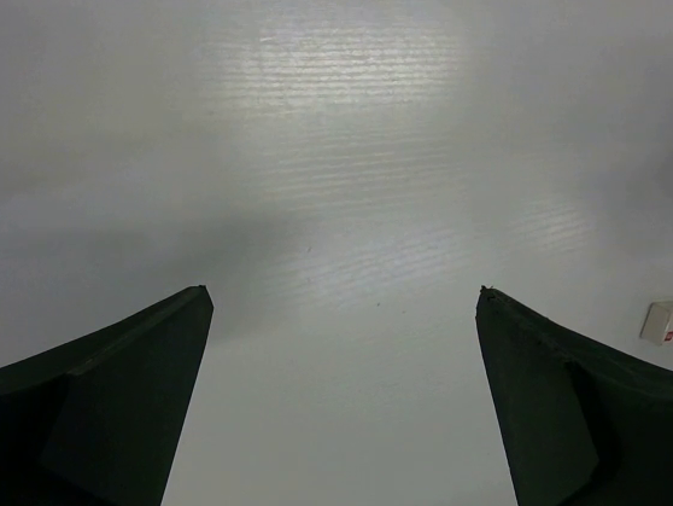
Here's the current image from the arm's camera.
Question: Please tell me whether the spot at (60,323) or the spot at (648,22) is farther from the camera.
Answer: The spot at (648,22)

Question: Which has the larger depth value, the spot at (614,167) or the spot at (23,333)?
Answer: The spot at (614,167)

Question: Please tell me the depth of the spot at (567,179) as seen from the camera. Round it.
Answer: Approximately 29 cm

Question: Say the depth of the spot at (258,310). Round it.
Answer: Approximately 24 cm

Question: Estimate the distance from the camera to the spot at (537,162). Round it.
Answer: Approximately 27 cm

